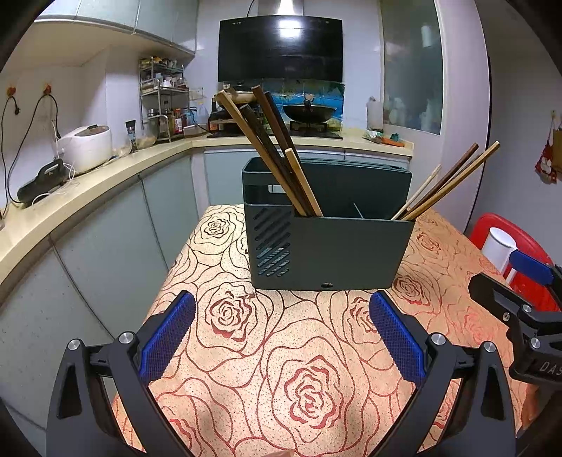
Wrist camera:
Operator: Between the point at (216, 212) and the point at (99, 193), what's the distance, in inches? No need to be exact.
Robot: Straight line: 14 inches.
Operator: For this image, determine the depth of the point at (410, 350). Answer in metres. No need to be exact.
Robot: Roughly 0.06 metres.
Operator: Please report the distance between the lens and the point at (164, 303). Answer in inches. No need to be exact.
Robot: 10 inches.
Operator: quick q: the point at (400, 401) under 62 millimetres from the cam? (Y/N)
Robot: N
